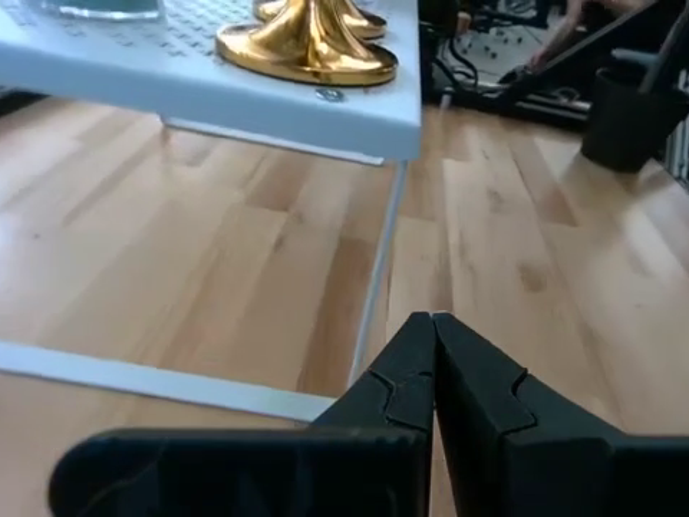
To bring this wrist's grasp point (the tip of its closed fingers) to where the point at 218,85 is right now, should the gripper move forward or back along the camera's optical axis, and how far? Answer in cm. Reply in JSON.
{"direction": "forward", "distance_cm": 3.4}

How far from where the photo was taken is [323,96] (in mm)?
144

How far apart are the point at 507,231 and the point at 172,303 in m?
0.260

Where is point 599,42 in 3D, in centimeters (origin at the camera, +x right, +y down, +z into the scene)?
(33.0, -28.1, 57.2)

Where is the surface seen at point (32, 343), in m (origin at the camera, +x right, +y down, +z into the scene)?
(-0.151, 0.042, 0.239)

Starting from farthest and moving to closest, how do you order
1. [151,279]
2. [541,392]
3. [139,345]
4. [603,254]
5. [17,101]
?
[17,101] → [603,254] → [151,279] → [139,345] → [541,392]

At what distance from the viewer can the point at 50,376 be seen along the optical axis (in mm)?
226

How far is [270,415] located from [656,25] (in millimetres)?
647

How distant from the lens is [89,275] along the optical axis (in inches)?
11.09

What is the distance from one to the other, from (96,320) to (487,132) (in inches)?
18.06

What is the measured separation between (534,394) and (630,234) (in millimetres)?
414

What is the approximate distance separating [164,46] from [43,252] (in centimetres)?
19.0

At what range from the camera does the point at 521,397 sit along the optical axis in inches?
2.55

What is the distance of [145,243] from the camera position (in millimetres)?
310

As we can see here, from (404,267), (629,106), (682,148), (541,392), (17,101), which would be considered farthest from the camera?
(682,148)

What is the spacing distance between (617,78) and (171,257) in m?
0.576

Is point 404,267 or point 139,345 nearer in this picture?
point 139,345

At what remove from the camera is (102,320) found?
256 mm

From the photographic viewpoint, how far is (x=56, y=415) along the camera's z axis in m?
0.212

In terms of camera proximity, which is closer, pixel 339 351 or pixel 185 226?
pixel 339 351

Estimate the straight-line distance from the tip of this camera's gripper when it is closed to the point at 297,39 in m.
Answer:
0.110

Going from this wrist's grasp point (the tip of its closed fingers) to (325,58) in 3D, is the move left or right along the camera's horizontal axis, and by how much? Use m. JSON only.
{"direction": "left", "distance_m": 0.027}

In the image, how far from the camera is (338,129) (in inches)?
5.63

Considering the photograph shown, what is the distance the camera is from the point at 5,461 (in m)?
0.195

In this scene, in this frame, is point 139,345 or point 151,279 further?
point 151,279

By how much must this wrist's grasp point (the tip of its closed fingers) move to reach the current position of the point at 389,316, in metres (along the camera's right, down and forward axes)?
(0.007, 0.016, 0.176)

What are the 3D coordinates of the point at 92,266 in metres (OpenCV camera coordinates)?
(-0.147, 0.005, 0.287)
